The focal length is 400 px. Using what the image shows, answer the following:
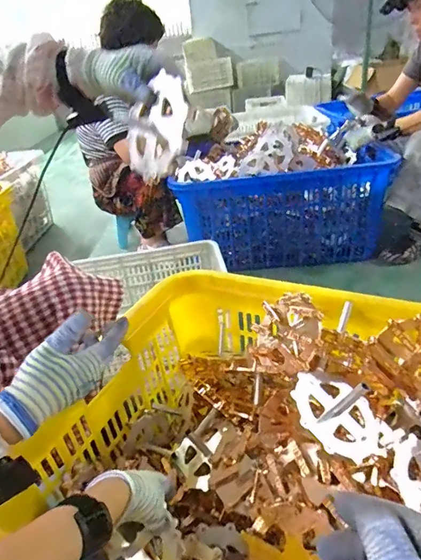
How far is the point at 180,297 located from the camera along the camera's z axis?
821 mm

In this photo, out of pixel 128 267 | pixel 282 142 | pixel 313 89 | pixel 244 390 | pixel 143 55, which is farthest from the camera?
pixel 313 89

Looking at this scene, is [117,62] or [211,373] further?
[211,373]

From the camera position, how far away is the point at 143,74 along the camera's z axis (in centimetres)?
55.9

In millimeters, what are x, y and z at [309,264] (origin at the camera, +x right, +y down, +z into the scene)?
(381, -61, 1539)

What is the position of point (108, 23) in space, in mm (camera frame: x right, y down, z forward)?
(-351, -886, 1382)

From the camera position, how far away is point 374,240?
1464 millimetres

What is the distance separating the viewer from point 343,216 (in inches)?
56.43

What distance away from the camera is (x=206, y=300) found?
844mm

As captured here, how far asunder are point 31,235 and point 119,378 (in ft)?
4.98

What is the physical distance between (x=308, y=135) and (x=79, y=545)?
60.31 inches

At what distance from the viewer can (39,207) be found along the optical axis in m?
2.17

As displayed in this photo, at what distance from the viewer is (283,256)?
153.1cm

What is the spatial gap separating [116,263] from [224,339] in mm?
512

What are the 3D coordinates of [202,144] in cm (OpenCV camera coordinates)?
(-3.2, -52.7, 155.9)

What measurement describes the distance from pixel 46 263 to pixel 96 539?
57.1 cm

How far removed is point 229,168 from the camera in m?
1.45

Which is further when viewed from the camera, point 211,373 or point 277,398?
point 211,373

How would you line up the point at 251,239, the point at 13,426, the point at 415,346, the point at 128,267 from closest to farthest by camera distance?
1. the point at 13,426
2. the point at 415,346
3. the point at 128,267
4. the point at 251,239

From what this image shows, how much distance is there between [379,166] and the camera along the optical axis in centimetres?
132.0

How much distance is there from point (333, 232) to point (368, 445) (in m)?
1.04

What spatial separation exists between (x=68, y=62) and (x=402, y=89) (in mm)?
1423
